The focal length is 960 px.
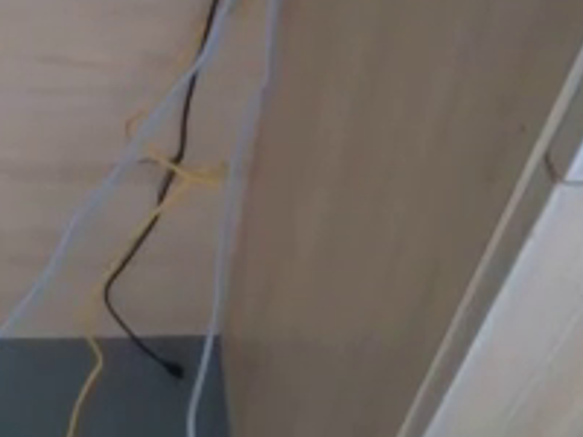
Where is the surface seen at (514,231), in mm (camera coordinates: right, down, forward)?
(100, 6, 461)

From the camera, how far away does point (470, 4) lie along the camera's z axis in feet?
1.587

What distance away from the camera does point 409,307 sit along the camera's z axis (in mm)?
581

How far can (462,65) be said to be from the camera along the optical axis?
500mm

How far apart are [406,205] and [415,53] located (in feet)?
0.293

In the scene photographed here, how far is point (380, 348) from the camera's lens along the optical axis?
63.4 cm

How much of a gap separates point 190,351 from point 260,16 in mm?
522

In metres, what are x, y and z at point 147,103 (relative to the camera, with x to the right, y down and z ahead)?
(-0.147, -0.115, 0.959)

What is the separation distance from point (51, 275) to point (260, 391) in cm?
31.0

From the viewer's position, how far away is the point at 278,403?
3.050ft

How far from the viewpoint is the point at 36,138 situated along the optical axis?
3.193ft

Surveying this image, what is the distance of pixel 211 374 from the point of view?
123.7cm

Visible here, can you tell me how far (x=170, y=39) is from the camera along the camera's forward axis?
90.2 cm

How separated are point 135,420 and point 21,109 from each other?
1.447ft

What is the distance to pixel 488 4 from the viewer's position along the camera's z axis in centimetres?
46.5

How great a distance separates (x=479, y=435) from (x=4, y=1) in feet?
1.821

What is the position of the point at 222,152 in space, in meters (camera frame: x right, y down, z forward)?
(-0.075, -0.069, 1.018)
